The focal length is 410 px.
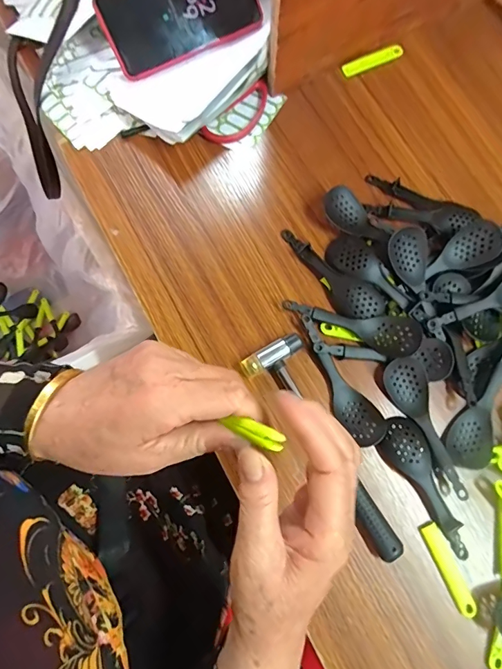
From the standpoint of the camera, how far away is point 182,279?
40.7 cm

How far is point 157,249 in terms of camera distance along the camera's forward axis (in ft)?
1.356

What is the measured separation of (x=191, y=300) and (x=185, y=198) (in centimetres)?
11.5

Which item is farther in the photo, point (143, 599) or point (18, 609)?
point (143, 599)

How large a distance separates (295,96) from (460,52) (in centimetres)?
21.3

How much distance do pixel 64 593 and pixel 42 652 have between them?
0.031 meters

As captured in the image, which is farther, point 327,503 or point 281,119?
point 281,119

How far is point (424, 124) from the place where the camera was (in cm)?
46.7

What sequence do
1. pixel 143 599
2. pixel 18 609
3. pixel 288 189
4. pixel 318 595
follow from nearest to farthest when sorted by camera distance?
pixel 18 609
pixel 318 595
pixel 143 599
pixel 288 189

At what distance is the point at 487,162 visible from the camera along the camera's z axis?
0.458m

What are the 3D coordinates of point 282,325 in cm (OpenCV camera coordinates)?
(3.1, -0.9, 39.6)

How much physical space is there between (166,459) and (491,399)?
30.1cm

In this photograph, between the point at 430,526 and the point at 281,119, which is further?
the point at 281,119

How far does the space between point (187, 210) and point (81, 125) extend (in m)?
0.153

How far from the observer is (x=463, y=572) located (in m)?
0.352

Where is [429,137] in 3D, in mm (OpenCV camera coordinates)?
(203, -224, 464)

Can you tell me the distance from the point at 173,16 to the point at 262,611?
0.534m

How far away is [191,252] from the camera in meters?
0.416

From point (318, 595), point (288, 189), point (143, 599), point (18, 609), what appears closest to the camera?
point (18, 609)

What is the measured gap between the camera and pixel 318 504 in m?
0.224

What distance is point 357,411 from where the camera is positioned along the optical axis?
1.236 feet

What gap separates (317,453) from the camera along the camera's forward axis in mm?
227

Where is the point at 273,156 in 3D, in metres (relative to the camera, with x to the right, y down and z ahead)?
(0.025, -0.196, 0.448)
